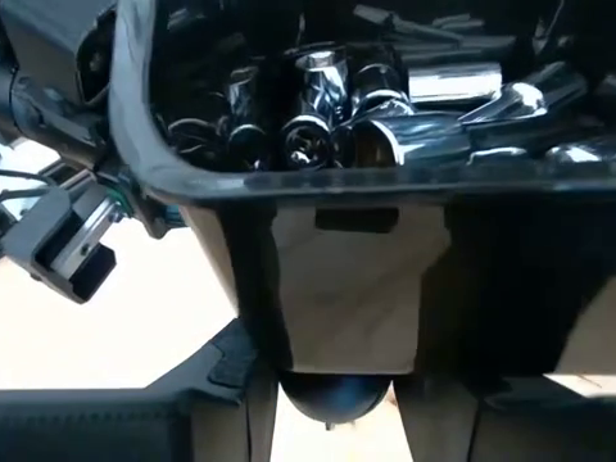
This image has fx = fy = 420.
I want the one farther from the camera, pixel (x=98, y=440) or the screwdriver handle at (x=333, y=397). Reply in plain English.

The farther one is the screwdriver handle at (x=333, y=397).

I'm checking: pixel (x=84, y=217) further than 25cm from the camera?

nope

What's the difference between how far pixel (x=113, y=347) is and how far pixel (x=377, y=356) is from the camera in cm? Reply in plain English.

Looks like 28.4cm.

